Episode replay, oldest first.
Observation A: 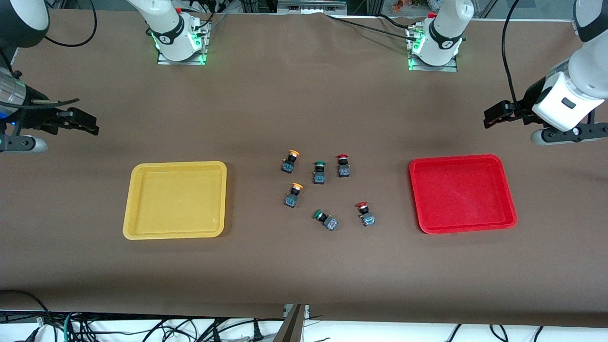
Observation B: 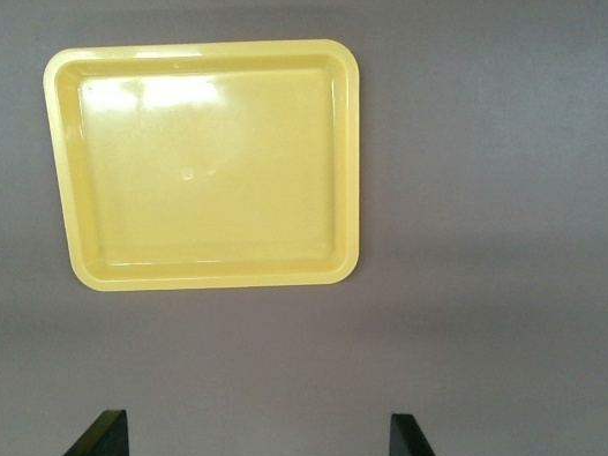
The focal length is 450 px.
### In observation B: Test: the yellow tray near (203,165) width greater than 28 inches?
no

